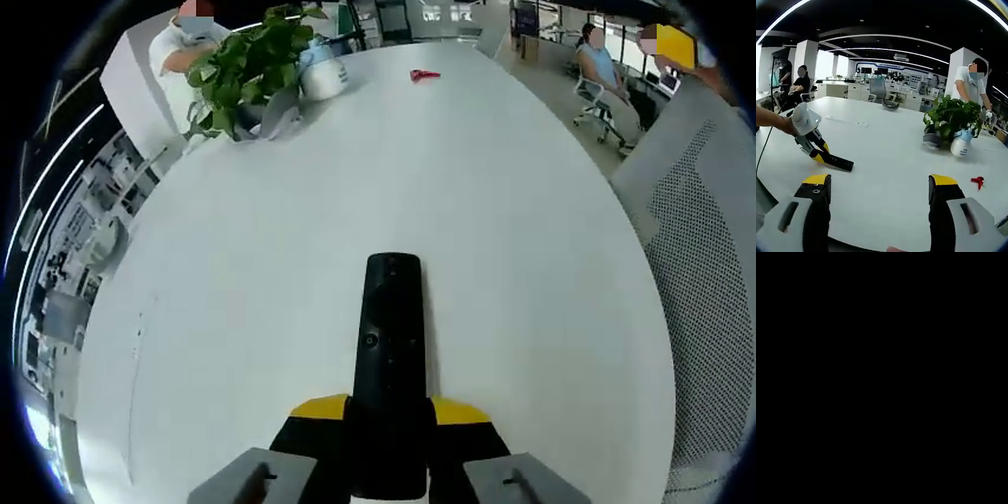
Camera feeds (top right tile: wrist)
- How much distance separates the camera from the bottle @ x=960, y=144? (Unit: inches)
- 17.1 inches
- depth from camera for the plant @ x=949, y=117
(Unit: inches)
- 19.4 inches
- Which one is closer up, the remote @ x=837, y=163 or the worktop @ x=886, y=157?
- the remote
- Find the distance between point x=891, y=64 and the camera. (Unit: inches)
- 194.4 inches
